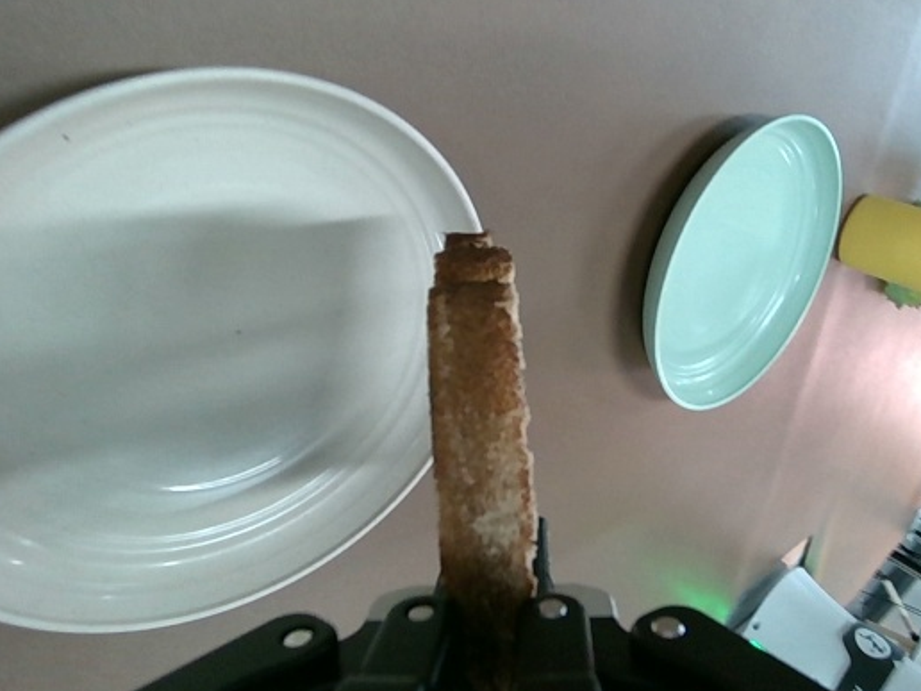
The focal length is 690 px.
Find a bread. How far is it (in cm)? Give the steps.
Location: (479, 409)
Edge pixels: (436, 477), (530, 470)
Span in the image = sqrt((530 - 436)**2 + (477 - 470)**2) = 94 px
True span ~ 1.9 cm
Distance = focal length * true span / span in the image = 690 * 1.9 / 94 = 13.9 cm
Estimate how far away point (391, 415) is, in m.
0.293
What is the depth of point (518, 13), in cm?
28.3
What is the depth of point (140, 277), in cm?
20.5
